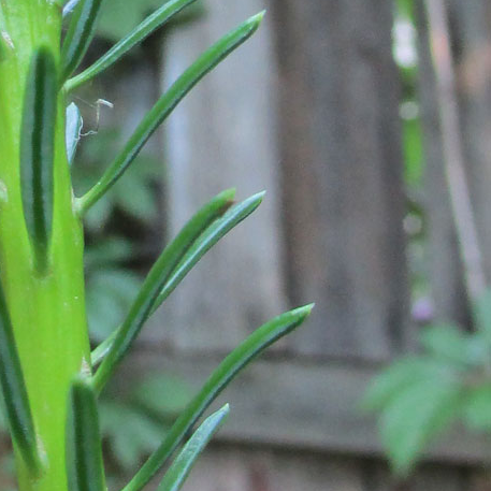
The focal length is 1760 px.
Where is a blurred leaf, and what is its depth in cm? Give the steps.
Location: (413, 406)
Opposite edges: (392, 466), (433, 358)
Size in pixels = sqrt((433 - 392)**2 + (466 - 358)**2) = 116 px
True size ~ 9.3 cm
Depth = focal length * true size / size in pixels = 1760 * 9.3 / 116 = 141.1 cm
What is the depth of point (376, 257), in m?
1.572
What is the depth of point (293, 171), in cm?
163.8
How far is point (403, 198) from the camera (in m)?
1.564
